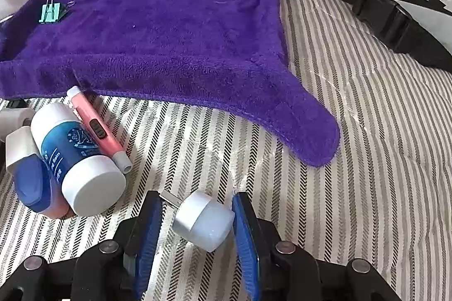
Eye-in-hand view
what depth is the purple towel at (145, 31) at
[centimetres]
23.1 centimetres
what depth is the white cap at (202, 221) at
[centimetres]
10.5 centimetres
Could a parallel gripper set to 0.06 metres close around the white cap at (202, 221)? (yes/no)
yes
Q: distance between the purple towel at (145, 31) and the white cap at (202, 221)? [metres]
0.194 metres
